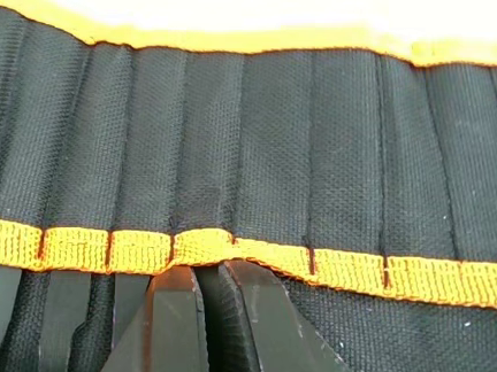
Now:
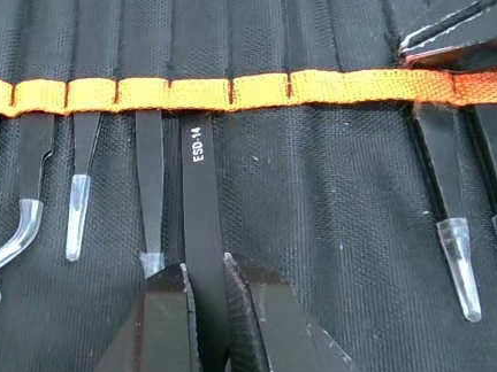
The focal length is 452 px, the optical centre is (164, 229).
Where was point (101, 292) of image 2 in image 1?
out of view
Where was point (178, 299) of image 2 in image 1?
on the gripper
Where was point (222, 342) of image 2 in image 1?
on the gripper
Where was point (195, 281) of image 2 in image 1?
on the gripper
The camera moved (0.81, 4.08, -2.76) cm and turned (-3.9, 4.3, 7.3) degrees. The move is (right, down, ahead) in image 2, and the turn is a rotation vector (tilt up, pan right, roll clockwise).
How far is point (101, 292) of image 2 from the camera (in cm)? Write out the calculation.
Match in image 1: out of view, so can't triangulate
Depth by eye ≈ 11.2 cm
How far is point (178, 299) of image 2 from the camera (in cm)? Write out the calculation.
Match in image 1: it moves with the camera, so can't triangulate
Depth by eye ≈ 7.7 cm
